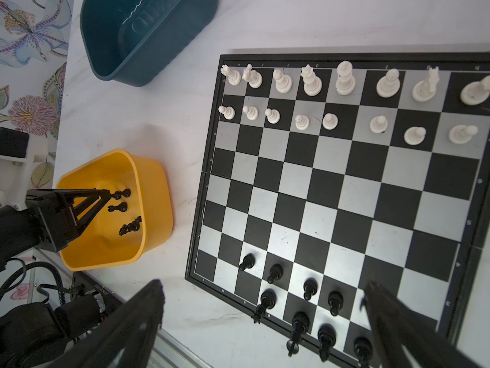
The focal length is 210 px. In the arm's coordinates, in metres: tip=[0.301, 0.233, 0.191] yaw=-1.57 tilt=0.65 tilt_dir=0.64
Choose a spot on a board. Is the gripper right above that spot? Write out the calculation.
Board: pixel (325, 197)
Where the gripper would land: (315, 225)
Error right in the image ≈ 0.011 m
Error up in the image ≈ 0.031 m
Image right, in the arm's axes = (cos(yaw), sin(yaw)) = (cos(-1.57), sin(-1.57)) = (0.001, -1.000)
Image up, in the arm's axes = (-sin(yaw), cos(yaw)) = (1.000, 0.001)
Move = error right × image right + error up × image up = 0.011 × (0.001, -1.000) + 0.031 × (1.000, 0.001) = (0.031, -0.011) m
New position = tip + move = (0.301, 0.233) + (0.031, -0.011) = (0.332, 0.222) m
Length of the move = √(0.031² + (-0.011)²) = 0.033 m
Lined up (within 0.02 m)? 0.033 ≥ 0.02, so no
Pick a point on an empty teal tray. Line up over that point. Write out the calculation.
Empty teal tray: pixel (103, 64)
Where the gripper would land: (315, 225)
Error right in the image ≈ -0.355 m
Error up in the image ≈ 0.238 m
Image right, in the arm's axes = (cos(yaw), sin(yaw)) = (cos(-1.57), sin(-1.57)) = (0.001, -1.000)
Image up, in the arm's axes = (-sin(yaw), cos(yaw)) = (1.000, 0.001)
Move = error right × image right + error up × image up = -0.355 × (0.001, -1.000) + 0.238 × (1.000, 0.001) = (0.238, 0.355) m
New position = tip + move = (0.301, 0.233) + (0.238, 0.355) = (0.539, 0.588) m
Length of the move = √(0.238² + 0.355²) = 0.427 m
Already lined up (within 0.02 m)? 0.427 ≥ 0.02, so no
